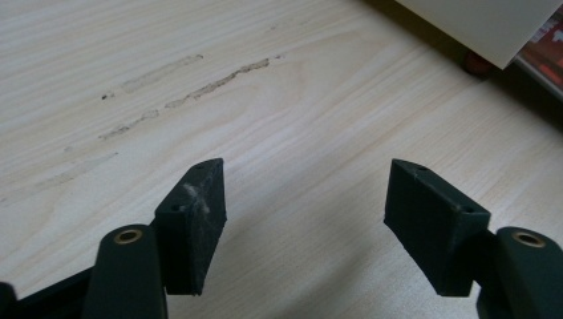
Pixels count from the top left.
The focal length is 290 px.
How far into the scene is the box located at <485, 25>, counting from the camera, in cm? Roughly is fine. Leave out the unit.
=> 13
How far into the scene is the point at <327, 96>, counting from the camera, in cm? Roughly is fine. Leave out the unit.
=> 15
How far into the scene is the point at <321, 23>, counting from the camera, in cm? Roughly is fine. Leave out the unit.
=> 18
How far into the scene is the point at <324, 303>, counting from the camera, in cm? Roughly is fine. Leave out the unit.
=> 10
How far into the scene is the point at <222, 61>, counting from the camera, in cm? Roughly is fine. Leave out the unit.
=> 16
